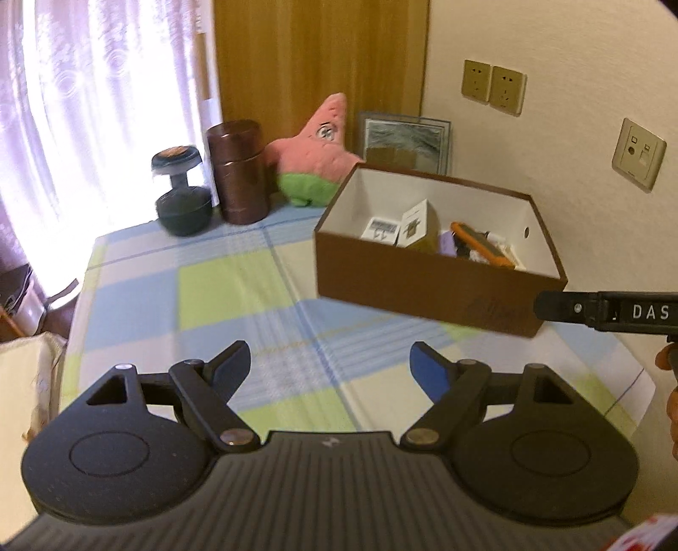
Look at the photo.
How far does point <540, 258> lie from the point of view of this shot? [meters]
0.420 m.
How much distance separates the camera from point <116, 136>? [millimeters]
1117 mm.
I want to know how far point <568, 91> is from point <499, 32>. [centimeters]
19.7 cm.
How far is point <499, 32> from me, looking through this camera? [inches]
16.9 in.
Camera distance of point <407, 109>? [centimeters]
72.6 cm.
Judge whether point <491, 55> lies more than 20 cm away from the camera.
Yes.
